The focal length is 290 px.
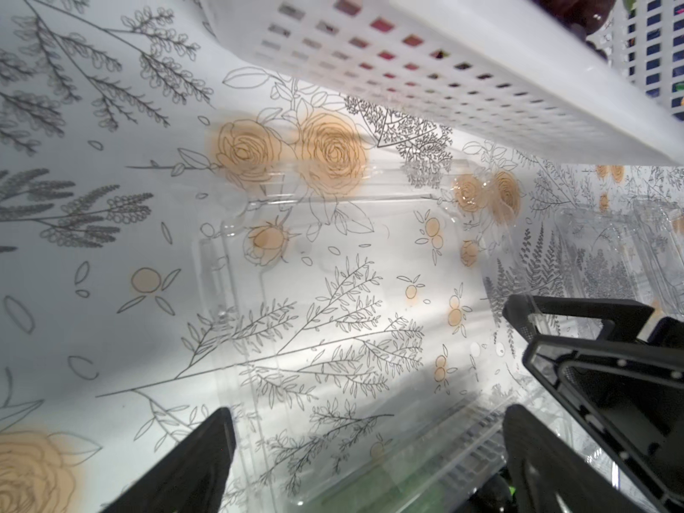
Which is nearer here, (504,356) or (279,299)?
(279,299)

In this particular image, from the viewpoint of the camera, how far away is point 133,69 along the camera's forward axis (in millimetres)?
117

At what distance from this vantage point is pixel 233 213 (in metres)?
0.133

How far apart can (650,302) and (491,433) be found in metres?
0.457

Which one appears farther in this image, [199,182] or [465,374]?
[465,374]

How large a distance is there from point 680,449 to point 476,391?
11.1cm

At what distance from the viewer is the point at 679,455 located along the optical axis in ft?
0.328

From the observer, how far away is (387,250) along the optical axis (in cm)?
16.9

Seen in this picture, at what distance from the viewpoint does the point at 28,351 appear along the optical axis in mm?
107

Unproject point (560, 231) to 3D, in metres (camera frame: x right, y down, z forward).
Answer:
(0.204, -0.022, 0.253)

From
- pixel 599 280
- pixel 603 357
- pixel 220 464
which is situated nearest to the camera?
pixel 220 464

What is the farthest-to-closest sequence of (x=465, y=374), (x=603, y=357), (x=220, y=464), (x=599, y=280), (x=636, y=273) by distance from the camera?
(x=636, y=273)
(x=599, y=280)
(x=465, y=374)
(x=603, y=357)
(x=220, y=464)

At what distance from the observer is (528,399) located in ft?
0.764

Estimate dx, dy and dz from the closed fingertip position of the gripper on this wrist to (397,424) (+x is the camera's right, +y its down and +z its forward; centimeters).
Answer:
(2.6, 4.6, 7.8)

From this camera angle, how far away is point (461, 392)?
0.198m

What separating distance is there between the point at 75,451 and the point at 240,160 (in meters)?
0.118

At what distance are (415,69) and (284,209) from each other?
8.0cm

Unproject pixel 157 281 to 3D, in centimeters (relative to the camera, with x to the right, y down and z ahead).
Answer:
(-7.3, 0.9, 12.2)

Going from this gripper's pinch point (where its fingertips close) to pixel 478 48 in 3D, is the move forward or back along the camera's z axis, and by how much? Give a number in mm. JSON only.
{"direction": "back", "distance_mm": 38}

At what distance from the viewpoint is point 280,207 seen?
142mm

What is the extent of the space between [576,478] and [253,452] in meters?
0.127

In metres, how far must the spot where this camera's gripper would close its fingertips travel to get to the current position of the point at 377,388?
0.076

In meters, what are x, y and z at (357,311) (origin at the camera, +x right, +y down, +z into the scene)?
(0.009, 0.028, 0.161)

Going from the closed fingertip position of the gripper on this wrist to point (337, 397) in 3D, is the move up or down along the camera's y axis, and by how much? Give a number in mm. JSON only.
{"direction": "down", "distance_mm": 21}

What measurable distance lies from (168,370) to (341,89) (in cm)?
14.1

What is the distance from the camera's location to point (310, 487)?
150 mm

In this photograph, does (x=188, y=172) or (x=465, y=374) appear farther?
(x=465, y=374)
